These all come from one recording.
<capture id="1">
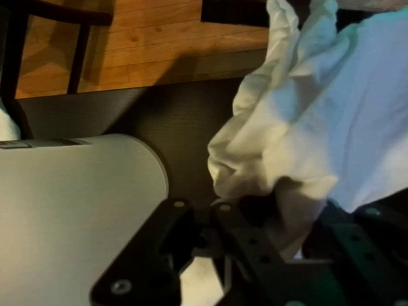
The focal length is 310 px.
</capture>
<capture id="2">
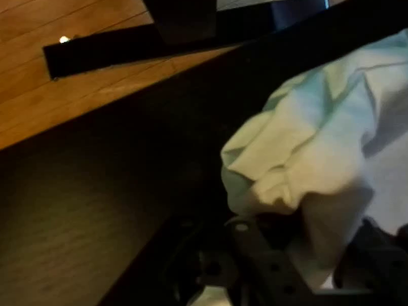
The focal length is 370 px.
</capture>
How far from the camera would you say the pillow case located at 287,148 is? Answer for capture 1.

Estimated at 4.9 inches.

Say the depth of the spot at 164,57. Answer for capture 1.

The depth is 50.1 inches.

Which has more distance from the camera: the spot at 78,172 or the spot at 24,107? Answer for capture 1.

The spot at 24,107 lies farther out.

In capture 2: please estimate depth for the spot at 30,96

Roughly 40.1 inches.

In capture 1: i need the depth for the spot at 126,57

Roughly 51.8 inches.

